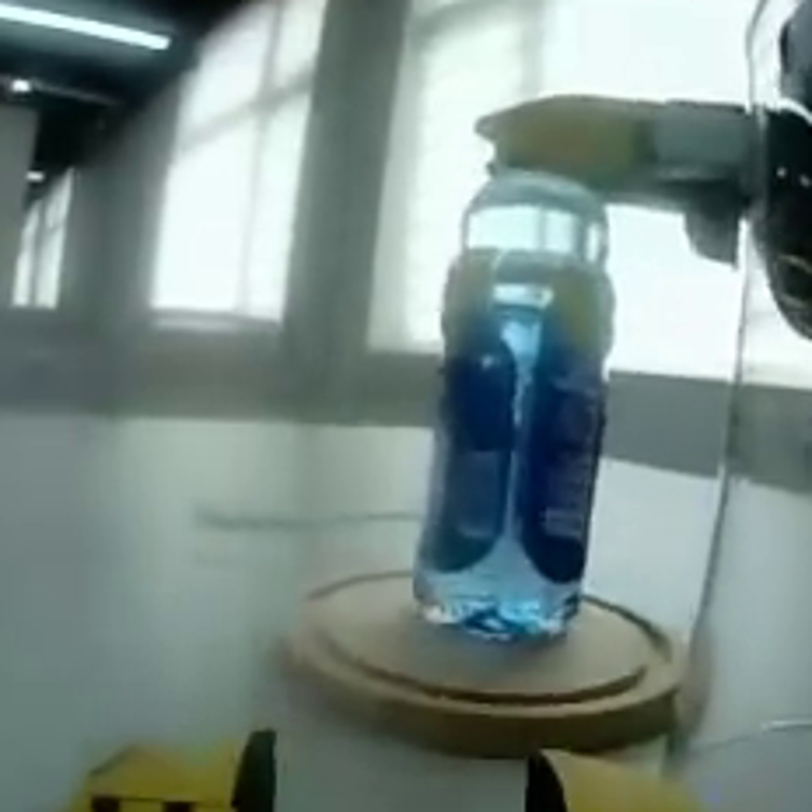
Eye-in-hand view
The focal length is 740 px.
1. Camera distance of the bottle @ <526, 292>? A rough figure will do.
27 centimeters.
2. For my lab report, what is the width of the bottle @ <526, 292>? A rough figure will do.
6 centimeters.
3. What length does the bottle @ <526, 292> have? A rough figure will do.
18 centimeters.
